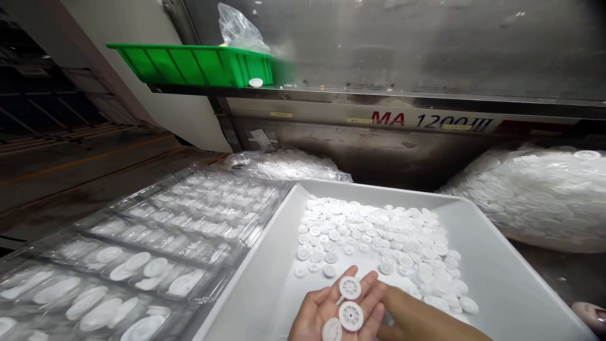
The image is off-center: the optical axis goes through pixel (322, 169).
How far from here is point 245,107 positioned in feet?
1.64

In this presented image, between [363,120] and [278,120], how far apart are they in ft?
0.90

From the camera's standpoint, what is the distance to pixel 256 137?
0.55 meters

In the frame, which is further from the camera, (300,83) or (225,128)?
(225,128)

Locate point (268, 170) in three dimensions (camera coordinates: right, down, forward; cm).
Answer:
(-15.7, 0.2, 44.4)

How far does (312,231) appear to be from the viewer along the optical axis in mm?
380

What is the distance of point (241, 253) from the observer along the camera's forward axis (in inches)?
10.69

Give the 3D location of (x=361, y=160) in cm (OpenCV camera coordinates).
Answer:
(15.2, -5.0, 59.9)

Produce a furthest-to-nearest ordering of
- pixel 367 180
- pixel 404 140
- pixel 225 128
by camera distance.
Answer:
1. pixel 367 180
2. pixel 225 128
3. pixel 404 140

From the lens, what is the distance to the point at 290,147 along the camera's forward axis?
0.54 meters

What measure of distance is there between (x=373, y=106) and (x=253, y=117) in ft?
1.27

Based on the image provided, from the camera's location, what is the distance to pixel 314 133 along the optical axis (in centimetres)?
51.9

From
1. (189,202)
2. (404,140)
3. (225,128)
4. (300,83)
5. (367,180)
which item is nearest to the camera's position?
(189,202)

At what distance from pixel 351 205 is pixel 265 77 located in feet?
1.64

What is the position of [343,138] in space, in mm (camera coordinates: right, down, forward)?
(69, -143, 515)

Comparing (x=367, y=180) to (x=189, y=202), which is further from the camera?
(x=367, y=180)

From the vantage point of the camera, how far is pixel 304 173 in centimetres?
44.3

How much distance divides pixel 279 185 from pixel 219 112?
1.310ft

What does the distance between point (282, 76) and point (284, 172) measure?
13.52 inches

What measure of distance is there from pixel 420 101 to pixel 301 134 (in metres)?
0.37

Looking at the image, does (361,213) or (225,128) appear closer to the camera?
(361,213)

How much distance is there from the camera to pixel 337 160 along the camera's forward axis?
2.063 feet

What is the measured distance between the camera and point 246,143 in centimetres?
59.1
